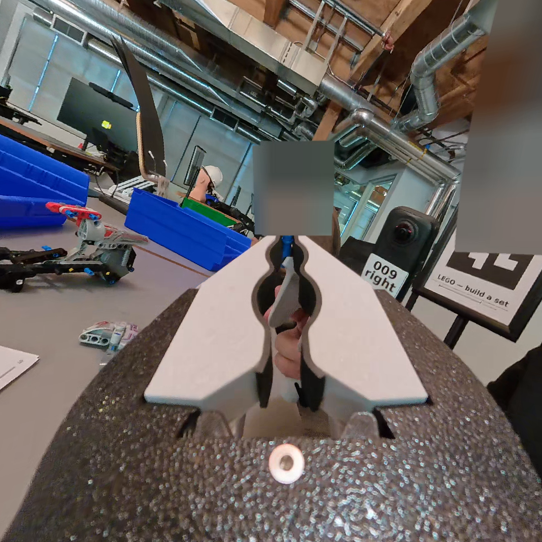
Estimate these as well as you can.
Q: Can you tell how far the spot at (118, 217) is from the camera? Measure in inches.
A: 32.7 in
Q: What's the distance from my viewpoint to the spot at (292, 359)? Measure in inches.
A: 10.2 in
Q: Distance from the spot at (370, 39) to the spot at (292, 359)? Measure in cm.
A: 440.6 cm
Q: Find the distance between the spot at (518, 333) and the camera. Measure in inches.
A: 20.0 in
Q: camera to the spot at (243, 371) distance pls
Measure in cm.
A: 7.0 cm
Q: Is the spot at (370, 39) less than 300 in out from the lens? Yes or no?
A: Yes
